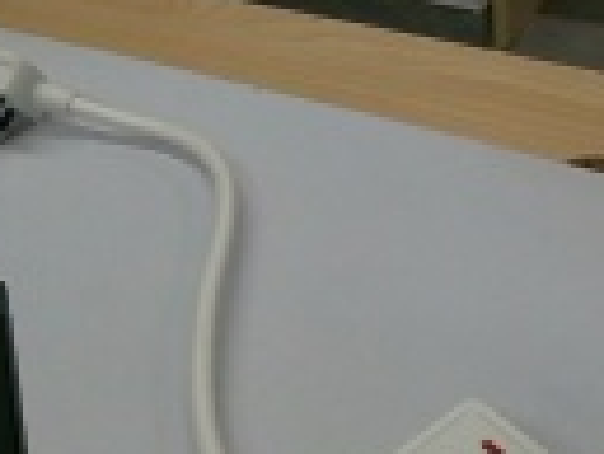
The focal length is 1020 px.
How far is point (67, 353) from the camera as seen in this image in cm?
32.9

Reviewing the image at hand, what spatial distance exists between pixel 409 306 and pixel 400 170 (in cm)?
7.3

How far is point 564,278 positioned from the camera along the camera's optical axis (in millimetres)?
324

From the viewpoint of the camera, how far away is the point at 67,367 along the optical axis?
32.4 cm

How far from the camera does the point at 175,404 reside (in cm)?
30.6

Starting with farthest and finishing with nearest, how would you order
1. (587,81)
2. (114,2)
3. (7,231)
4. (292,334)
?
(114,2)
(587,81)
(7,231)
(292,334)

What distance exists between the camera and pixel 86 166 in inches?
16.14

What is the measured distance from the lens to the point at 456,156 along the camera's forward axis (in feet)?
1.25

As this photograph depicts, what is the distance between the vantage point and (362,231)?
35.5 centimetres

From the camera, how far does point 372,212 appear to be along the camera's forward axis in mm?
362

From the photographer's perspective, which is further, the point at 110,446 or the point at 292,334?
the point at 292,334

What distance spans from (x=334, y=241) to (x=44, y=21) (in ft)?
0.89

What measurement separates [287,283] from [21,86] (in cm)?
14.8

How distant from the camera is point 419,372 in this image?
0.991 ft

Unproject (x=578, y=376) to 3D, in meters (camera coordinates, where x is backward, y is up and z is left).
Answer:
(-0.291, -0.044, -0.081)

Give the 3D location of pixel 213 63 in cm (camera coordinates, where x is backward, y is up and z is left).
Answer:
(-50.0, 7.9, 4.2)

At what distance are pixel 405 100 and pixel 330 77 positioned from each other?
42 millimetres

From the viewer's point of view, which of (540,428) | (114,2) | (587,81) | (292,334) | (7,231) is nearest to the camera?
(540,428)

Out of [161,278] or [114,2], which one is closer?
[161,278]

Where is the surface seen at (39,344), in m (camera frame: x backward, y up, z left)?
(-0.335, -0.038, 0.083)

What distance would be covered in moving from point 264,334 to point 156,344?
35 millimetres

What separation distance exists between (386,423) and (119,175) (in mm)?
165

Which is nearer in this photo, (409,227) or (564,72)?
(409,227)
